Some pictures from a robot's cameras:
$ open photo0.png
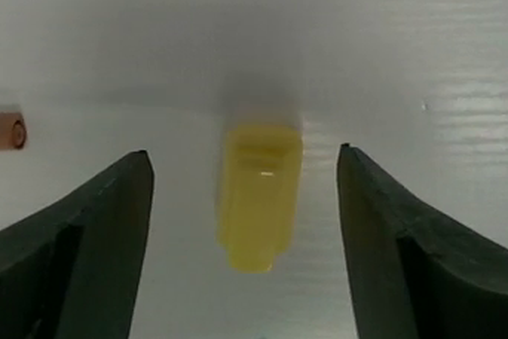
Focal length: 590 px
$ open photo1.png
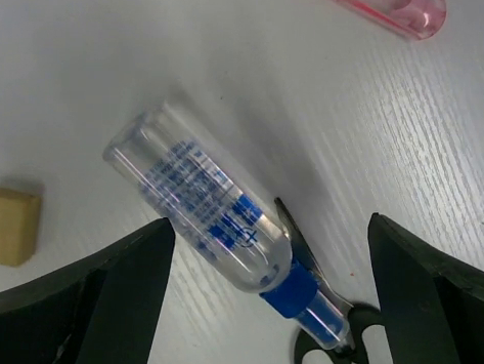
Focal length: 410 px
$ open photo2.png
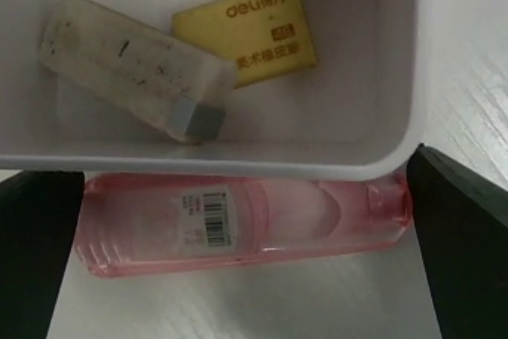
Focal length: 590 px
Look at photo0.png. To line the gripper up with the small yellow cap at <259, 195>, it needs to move 0.4 cm to the right.
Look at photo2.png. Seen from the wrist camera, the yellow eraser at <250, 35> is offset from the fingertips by 0.2 cm to the right.
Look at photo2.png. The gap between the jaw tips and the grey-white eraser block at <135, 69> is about 3.7 cm.
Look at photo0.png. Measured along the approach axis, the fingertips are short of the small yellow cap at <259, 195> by 0.7 cm.
